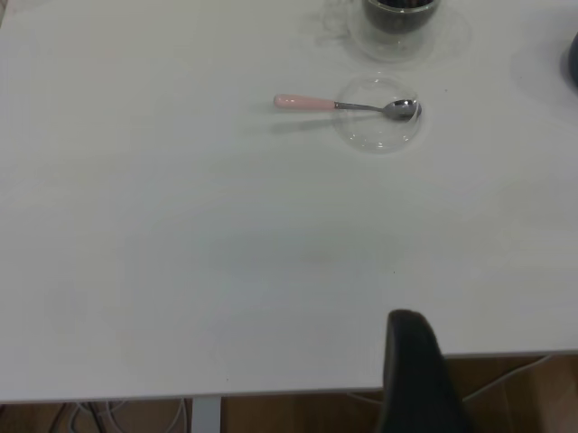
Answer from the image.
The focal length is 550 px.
[request] the depth at pixel 360,363?
[reply] approximately 45.6 centimeters
[request] How far is the pink spoon at 340,105 located from pixel 186,295?
[reply] approximately 24.3 centimeters
[request] Relative to the camera, is pixel 180,70 farther off than pixel 537,290?
[reply] yes
[request] Kindly provide the distance between pixel 360,363 and pixel 467,346.
[reply] approximately 8.9 centimeters
[request] The pink spoon at 340,105 is how far from the camera?
[reply] approximately 56.1 centimeters
[request] depth of pixel 137,50
[reply] approximately 59.9 centimeters
